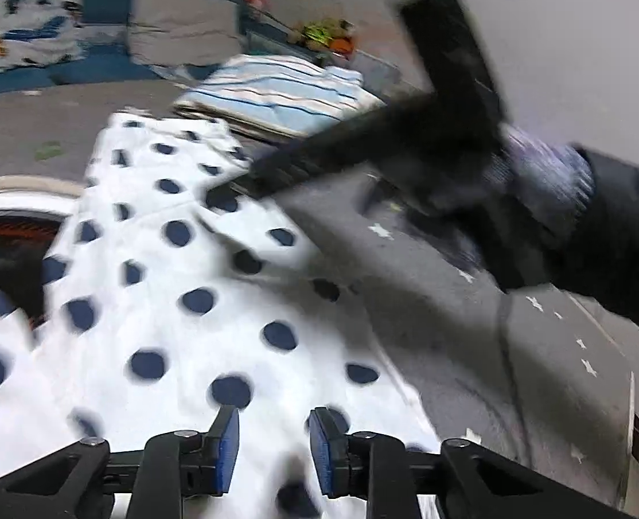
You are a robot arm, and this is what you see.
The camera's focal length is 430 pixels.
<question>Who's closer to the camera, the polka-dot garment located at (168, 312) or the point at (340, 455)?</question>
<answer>The point at (340, 455)</answer>
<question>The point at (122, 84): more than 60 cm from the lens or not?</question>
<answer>Nope</answer>
